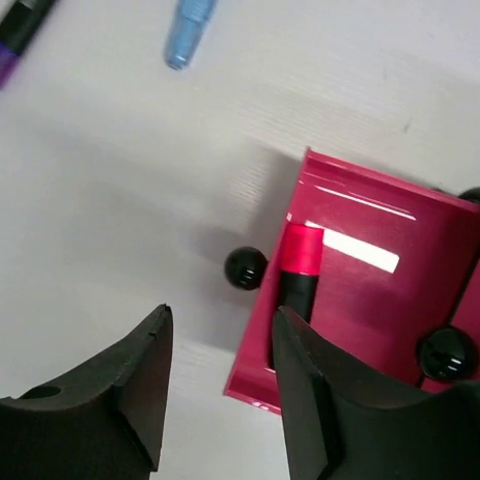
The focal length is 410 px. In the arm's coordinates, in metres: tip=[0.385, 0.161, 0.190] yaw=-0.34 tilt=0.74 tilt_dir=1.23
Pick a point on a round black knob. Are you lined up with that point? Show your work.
Round black knob: at (245, 263)
Spot straight below the gripper: (223, 261)
Offset right in the picture ≈ 0.015 m
Offset up in the picture ≈ 0.000 m
Picture right, in the arm's axes = (cos(yaw), sin(yaw)) = (cos(-0.34), sin(-0.34)) = (0.943, -0.333)
Picture up, in the arm's axes = (-sin(yaw), cos(yaw)) = (0.333, 0.943)
Move = offset right × picture right + offset up × picture up = 0.015 × (0.943, -0.333) + 0.000 × (0.333, 0.943) = (0.014, -0.005) m
New position = tip + move = (0.385, 0.161) + (0.014, -0.005) = (0.399, 0.156) m
Distance to move = √(0.014² + (-0.005)²) = 0.015 m
Lined up (within 0.02 m)? 0.015 < 0.02, so yes
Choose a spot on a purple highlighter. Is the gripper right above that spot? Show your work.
Purple highlighter: at (17, 30)
Spot straight below the gripper: (223, 261)
Offset right in the picture ≈ -0.158 m
Offset up in the picture ≈ 0.173 m
Picture right, in the arm's axes = (cos(yaw), sin(yaw)) = (cos(-0.34), sin(-0.34)) = (0.943, -0.333)
Picture up, in the arm's axes = (-sin(yaw), cos(yaw)) = (0.333, 0.943)
Move = offset right × picture right + offset up × picture up = -0.158 × (0.943, -0.333) + 0.173 × (0.333, 0.943) = (-0.091, 0.216) m
New position = tip + move = (0.385, 0.161) + (-0.091, 0.216) = (0.294, 0.377) m
Distance to move = √((-0.091)² + 0.216²) = 0.234 m
Lined up (within 0.02 m)? 0.234 ≥ 0.02, so no
